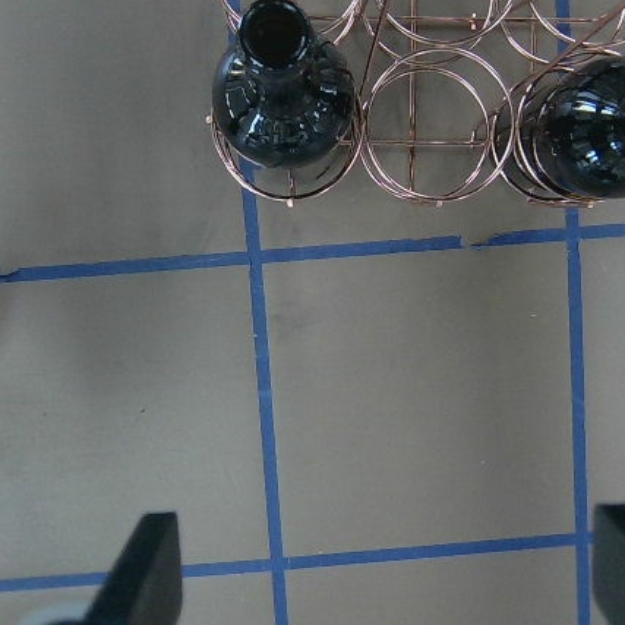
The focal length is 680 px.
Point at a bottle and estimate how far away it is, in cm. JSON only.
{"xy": [284, 82], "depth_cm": 26.4}
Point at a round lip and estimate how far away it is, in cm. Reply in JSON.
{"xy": [280, 9], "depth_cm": 23.9}
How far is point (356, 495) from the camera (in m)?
0.522
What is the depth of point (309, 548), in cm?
52.5
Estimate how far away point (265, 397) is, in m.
0.513
